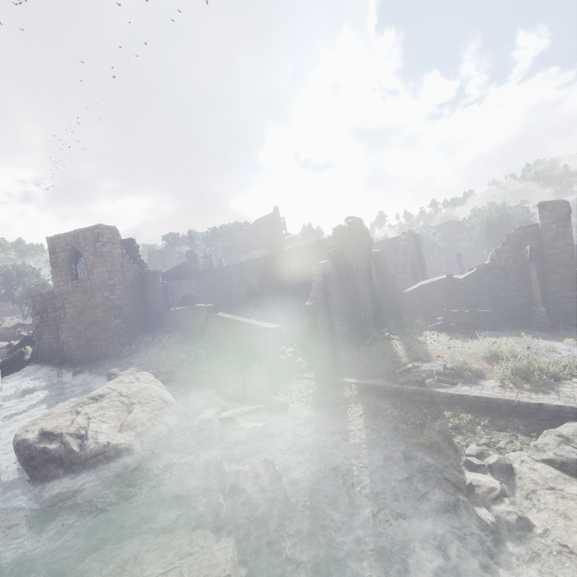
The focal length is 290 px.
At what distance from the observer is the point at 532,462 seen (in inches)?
282

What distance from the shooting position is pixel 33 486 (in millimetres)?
9156

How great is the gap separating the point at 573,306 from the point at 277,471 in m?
18.7

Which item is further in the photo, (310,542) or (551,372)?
(551,372)

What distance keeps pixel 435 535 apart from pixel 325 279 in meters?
10.0

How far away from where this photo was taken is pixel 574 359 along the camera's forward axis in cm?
1101

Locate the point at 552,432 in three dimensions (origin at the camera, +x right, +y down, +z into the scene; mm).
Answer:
(6966, 3799, 7621)

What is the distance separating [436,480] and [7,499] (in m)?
15.5

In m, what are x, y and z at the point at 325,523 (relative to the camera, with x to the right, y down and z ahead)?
(1.00, 6.26, 7.70)

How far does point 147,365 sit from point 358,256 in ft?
53.7

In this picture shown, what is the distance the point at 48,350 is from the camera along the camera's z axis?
91.8 ft

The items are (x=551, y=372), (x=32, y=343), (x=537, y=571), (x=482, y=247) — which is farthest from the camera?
(x=482, y=247)

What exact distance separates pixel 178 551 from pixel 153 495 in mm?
3271

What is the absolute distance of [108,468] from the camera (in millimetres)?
9945

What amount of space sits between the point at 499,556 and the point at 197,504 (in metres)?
7.86

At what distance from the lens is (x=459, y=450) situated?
328 inches

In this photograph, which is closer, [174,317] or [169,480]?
[169,480]

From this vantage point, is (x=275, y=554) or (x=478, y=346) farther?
(x=478, y=346)

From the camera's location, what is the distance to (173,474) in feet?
35.5

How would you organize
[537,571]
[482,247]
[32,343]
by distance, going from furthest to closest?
[482,247], [32,343], [537,571]

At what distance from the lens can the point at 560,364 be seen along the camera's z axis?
10.5 m

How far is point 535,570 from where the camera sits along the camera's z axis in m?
5.33

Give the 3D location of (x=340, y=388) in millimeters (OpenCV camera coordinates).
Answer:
(2276, 4373, 12664)
